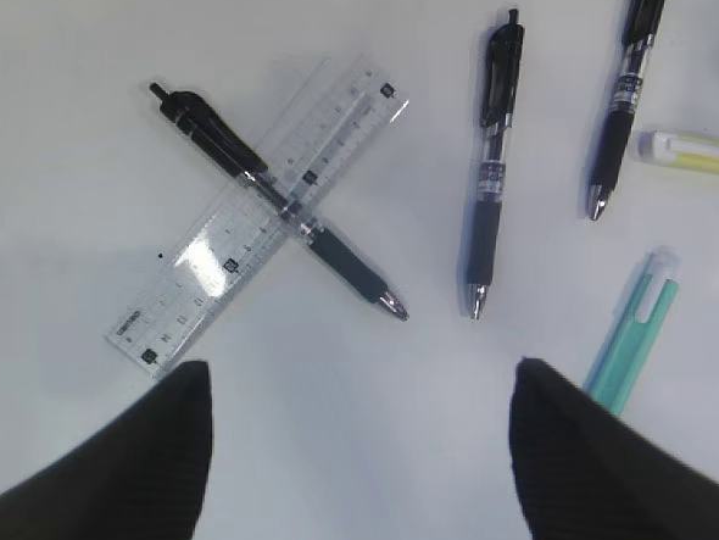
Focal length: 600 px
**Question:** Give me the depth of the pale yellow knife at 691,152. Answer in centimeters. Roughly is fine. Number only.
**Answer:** 29

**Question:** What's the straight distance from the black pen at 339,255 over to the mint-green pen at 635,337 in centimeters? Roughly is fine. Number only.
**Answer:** 14

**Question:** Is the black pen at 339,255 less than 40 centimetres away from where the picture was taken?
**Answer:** Yes

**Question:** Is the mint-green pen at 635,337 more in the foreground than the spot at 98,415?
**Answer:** No

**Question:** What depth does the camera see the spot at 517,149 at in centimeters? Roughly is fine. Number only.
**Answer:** 29

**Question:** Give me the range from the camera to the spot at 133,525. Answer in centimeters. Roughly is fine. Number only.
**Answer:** 8

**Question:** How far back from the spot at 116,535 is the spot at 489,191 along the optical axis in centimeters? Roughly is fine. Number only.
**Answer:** 20

